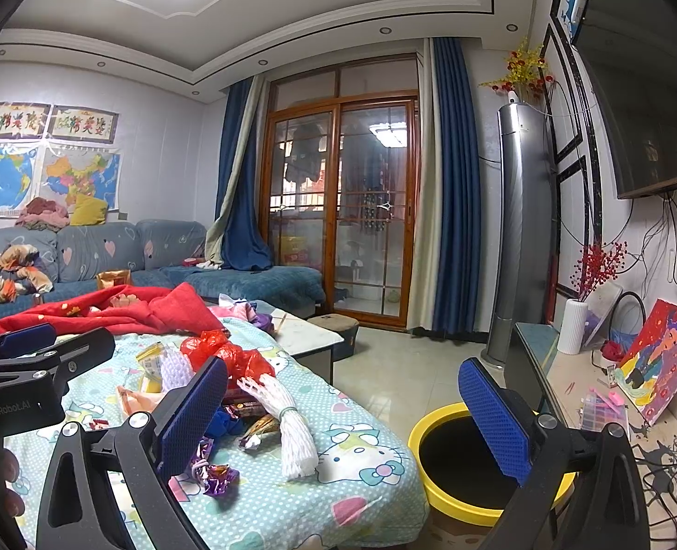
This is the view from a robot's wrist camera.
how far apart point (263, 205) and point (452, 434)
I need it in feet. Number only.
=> 9.6
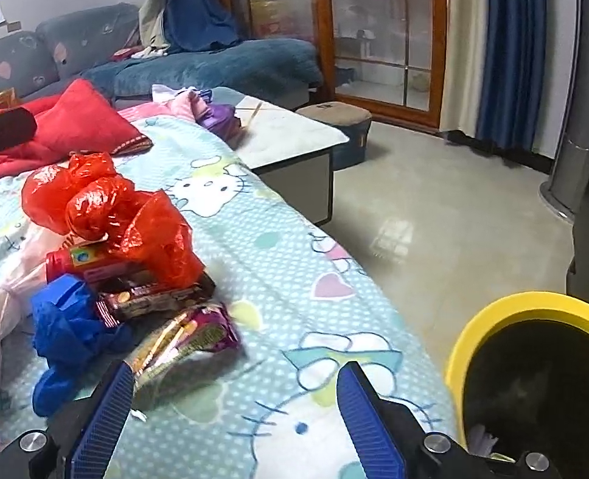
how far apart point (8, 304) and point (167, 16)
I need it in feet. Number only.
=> 8.3
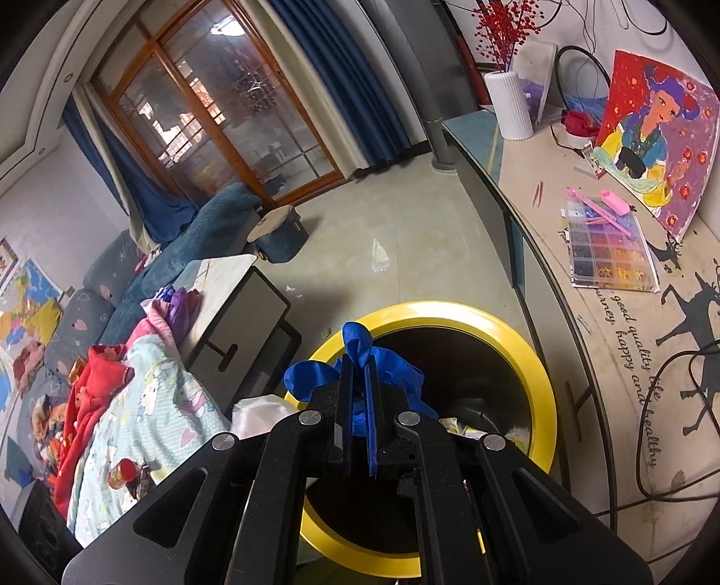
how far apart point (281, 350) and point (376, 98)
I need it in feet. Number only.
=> 5.2
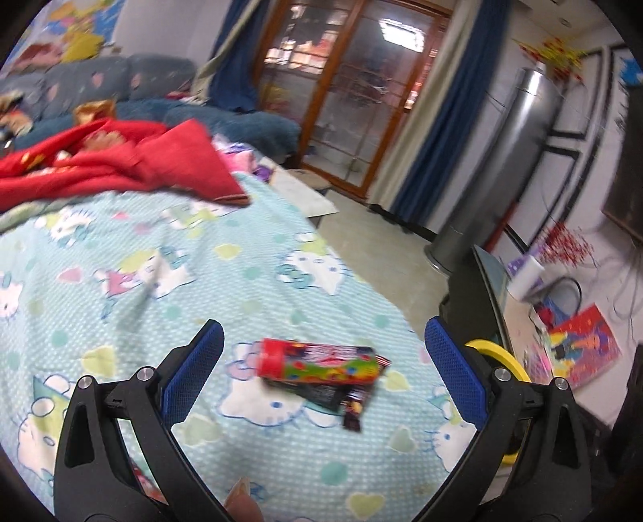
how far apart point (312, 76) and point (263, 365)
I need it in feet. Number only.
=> 8.5
